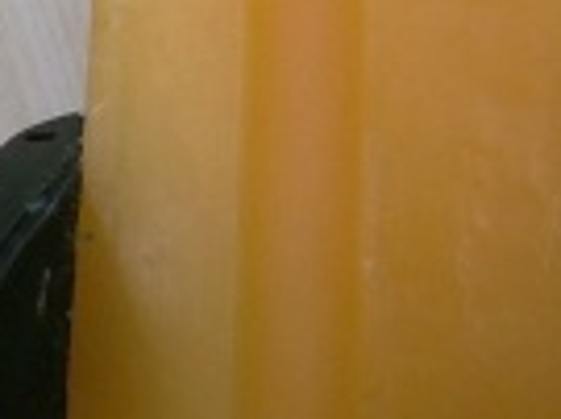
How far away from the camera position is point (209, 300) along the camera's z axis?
0.080 meters

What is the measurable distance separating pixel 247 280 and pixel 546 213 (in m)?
0.026

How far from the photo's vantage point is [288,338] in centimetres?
7.9

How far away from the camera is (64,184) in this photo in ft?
0.268

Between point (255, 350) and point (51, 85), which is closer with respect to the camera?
point (255, 350)

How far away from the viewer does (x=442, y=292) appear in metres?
0.078

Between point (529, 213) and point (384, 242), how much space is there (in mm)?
13

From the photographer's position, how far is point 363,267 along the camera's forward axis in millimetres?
78

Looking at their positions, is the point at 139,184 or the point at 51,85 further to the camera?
the point at 51,85

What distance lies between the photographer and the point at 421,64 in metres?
0.077

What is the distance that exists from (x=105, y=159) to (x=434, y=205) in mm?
29

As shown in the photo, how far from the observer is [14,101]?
0.595ft

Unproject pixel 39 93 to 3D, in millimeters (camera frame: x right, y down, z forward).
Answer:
(-48, -23, 182)

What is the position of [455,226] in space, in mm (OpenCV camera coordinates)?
(15, 1, 77)

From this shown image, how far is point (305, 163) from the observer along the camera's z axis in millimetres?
79

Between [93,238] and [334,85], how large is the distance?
2.5 cm

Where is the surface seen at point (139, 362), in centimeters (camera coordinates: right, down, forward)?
(-1.2, 1.3, 8.1)

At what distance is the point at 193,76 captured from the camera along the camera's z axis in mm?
80

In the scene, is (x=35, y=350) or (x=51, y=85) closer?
(x=35, y=350)
